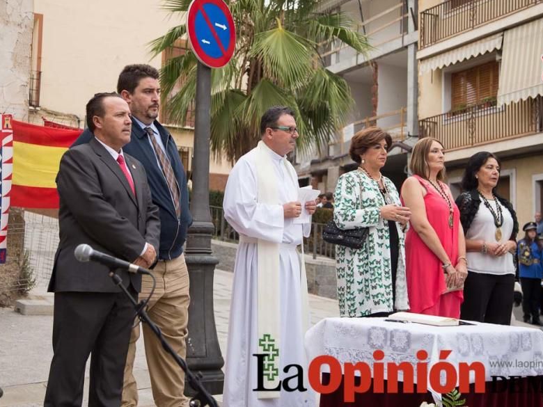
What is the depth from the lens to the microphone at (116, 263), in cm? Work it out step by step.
Edges: (74, 251), (149, 271)
Real size across the line of sight ~ 33.8 cm
Apparent size = sqrt((149 - 74)**2 + (271 - 251)**2) = 78 px
Focal length ~ 850 px
Depth = focal length * real size / apparent size = 850 * 33.8 / 78 = 368.3 cm
